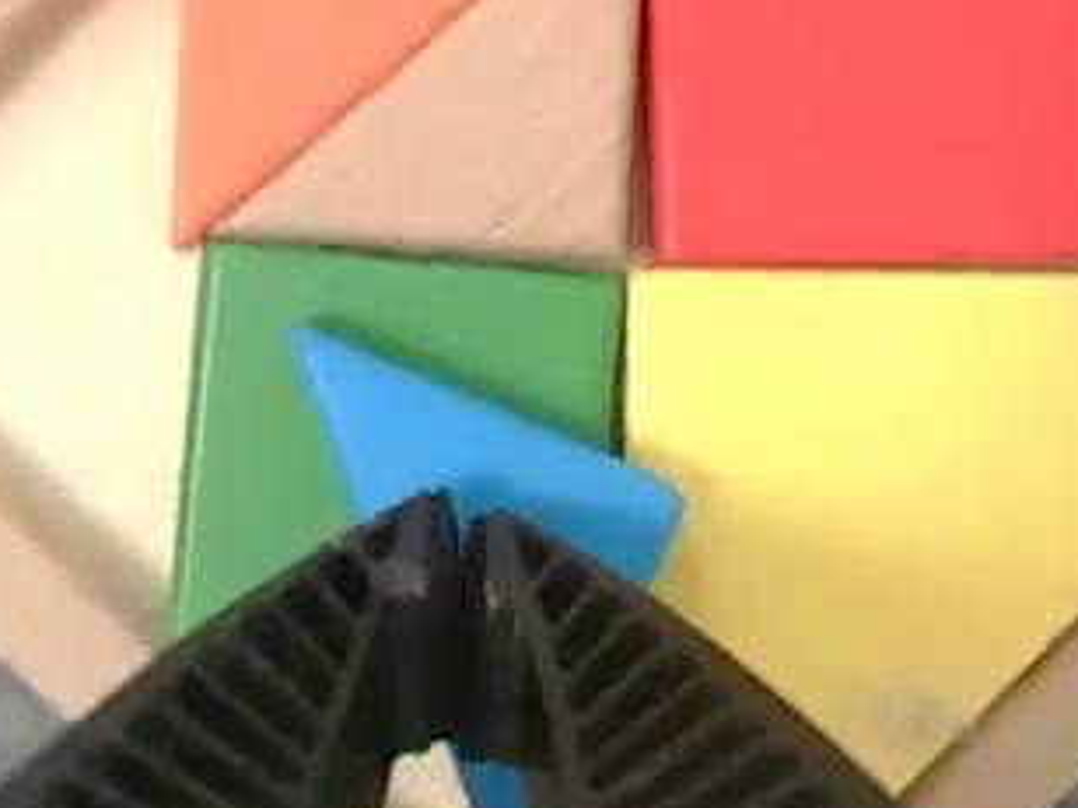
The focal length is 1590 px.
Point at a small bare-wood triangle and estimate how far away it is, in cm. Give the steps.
Location: (512, 131)
Opposite edges: (431, 44), (618, 257)
Apparent span = √((618 - 431)² + (257 - 44)²) = 283 px
True span ≈ 2.4 cm
Distance from the camera = focal length × true span / apparent span = 1590 × 2.4 / 283 = 13.5 cm
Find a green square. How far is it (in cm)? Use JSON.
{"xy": [264, 424], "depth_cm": 13.2}
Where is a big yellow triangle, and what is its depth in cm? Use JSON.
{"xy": [932, 456], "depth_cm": 13.7}
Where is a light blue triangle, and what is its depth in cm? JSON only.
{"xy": [544, 477], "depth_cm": 12.9}
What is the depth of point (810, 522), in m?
0.137
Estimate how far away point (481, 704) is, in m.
0.117
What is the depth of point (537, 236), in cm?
13.4
